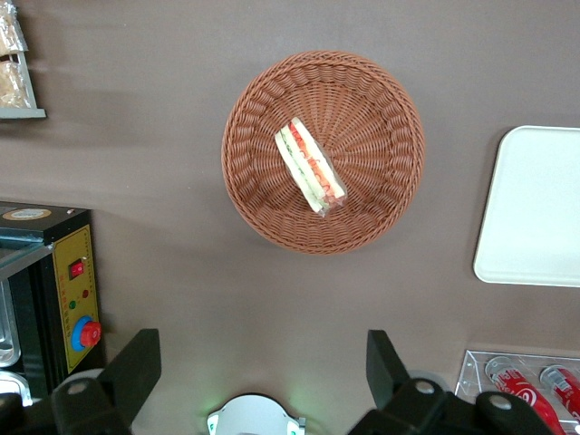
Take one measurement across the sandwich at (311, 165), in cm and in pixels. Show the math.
Physical size ≈ 5.4 cm
Opposite edges: (292, 177), (326, 156)
Size in the image = √((326 − 292)² + (177 − 156)²) = 40 px
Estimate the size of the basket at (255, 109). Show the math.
Physical size ≈ 29.1 cm
Opposite edges: (323, 51), (323, 254)
Size in the image = 254 − 51 = 203 px
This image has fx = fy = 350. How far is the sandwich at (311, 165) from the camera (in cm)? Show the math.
Distance = focal length × physical size / size in the image = 350 × 5.4 / 40 = 47.3 cm
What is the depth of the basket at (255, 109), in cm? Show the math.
Distance = focal length × physical size / size in the image = 350 × 29.1 / 203 = 50.2 cm
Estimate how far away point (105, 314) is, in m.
0.66
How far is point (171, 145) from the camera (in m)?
0.56
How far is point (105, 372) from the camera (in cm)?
11.4
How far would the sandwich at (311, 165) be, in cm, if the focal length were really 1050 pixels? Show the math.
Distance = focal length × physical size / size in the image = 1050 × 5.4 / 40 = 141.8 cm
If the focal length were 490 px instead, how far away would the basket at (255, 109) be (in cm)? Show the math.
Distance = focal length × physical size / size in the image = 490 × 29.1 / 203 = 70.2 cm
